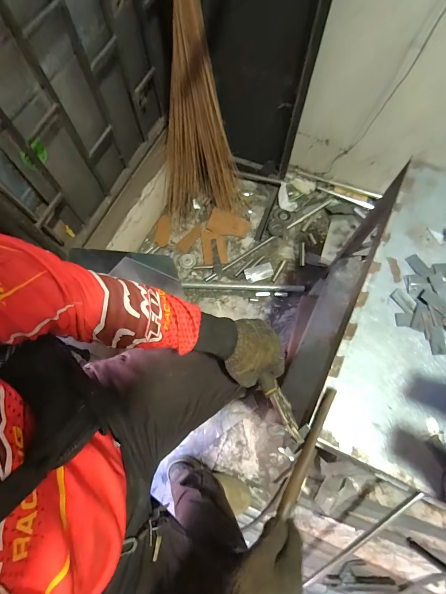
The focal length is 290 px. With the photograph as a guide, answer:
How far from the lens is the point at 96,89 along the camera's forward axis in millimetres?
805

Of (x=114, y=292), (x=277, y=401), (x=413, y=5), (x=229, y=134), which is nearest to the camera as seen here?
(x=114, y=292)

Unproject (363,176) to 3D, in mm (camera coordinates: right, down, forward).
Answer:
(544, -452, 1143)

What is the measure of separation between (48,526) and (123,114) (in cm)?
98.9

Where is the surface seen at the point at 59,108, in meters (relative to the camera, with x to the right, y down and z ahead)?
(-0.365, -0.417, 0.718)

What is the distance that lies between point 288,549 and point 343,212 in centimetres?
111.1

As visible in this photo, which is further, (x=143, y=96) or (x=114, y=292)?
(x=143, y=96)

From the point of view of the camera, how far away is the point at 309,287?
1.049 meters

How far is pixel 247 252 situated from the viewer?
1116mm

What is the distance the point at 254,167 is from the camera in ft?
3.798

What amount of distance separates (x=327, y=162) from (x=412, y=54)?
394 mm

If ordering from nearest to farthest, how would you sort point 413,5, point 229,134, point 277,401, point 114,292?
point 114,292, point 277,401, point 413,5, point 229,134

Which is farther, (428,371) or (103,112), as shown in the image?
(103,112)

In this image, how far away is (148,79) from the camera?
0.926 meters

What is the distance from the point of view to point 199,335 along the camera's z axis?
0.403 metres

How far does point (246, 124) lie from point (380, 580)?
4.764 feet

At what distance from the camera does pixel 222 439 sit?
89.3cm

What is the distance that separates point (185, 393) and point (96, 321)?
0.224m

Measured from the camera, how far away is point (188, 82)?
886 millimetres

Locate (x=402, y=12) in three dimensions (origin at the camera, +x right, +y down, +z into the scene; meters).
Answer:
(0.457, -0.710, 0.786)

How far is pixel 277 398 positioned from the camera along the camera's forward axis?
0.443 metres

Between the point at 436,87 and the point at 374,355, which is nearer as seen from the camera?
the point at 374,355

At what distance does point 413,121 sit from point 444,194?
0.506 metres
